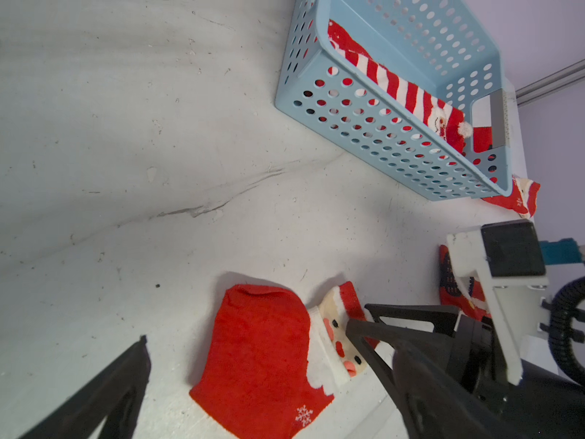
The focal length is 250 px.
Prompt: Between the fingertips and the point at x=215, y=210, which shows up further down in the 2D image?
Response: the fingertips

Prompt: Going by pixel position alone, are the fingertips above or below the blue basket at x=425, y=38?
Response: below

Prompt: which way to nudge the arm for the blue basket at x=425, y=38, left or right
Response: right

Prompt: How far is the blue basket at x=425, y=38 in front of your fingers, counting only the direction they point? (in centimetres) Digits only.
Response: 34.6

